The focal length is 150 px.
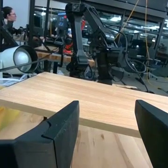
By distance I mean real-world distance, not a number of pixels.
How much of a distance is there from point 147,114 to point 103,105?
18.5cm

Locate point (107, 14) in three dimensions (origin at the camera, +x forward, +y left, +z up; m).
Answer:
(4.239, -0.656, 1.967)

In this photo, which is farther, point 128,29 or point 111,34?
point 128,29

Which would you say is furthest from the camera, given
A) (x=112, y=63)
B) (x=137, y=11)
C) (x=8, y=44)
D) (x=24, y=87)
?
(x=137, y=11)

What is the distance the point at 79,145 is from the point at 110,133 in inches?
4.28

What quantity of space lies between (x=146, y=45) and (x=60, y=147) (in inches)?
185.04

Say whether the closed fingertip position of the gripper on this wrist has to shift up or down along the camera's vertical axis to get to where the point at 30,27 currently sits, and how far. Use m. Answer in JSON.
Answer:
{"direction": "up", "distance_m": 0.843}

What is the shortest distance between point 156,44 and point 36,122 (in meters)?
4.52

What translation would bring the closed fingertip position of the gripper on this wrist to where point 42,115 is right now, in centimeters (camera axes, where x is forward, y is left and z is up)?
(12.4, 8.0, -2.9)

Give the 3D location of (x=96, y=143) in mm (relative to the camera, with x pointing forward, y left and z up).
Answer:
(388, -32, -151)

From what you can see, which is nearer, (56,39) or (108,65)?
(108,65)

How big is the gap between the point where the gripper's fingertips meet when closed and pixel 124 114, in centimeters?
15.0

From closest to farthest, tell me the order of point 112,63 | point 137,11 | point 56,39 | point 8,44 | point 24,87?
1. point 24,87
2. point 112,63
3. point 8,44
4. point 56,39
5. point 137,11

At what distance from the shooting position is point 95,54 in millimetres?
622

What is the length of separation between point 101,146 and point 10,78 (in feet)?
1.54

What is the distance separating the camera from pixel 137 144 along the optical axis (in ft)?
1.31

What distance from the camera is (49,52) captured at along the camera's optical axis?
187.5 centimetres

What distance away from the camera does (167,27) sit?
4.05m

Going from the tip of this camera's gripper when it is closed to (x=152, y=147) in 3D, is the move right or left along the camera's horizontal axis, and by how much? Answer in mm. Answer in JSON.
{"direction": "right", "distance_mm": 19}

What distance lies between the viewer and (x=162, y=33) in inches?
161.75

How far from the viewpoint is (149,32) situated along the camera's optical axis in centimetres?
416.9

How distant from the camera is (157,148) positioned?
0.08 meters

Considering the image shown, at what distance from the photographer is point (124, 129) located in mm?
208

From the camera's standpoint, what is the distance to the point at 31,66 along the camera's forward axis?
63.7 cm

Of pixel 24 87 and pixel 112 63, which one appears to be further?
pixel 112 63

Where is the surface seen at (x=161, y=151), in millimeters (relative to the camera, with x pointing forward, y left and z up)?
(72, -38, -33)

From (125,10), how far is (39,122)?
14.668 feet
